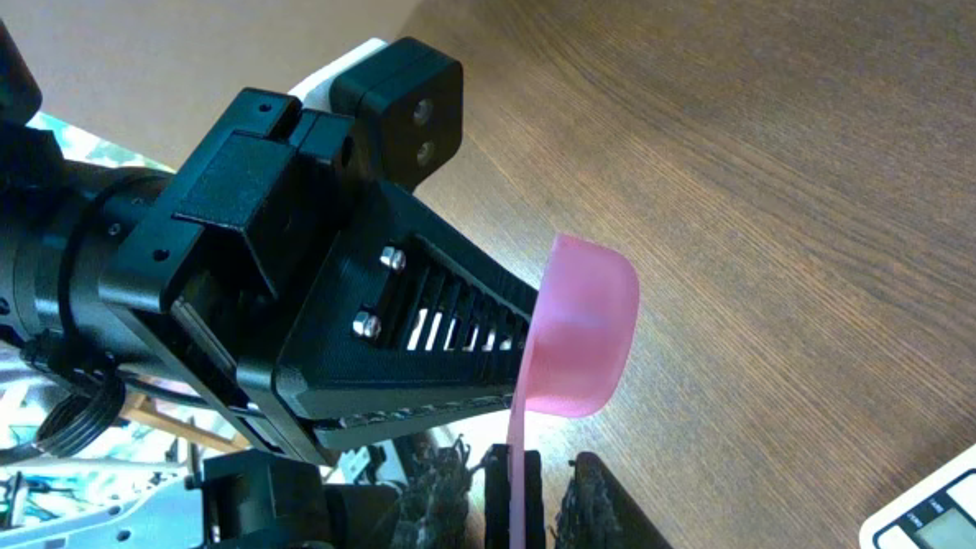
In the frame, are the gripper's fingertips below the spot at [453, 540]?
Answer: No.
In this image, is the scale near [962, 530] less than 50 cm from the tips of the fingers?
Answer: Yes.
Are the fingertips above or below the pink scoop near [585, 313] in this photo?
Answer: Below.
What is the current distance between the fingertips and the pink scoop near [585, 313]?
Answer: 4 cm.
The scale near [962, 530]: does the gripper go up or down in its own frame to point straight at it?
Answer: Down.
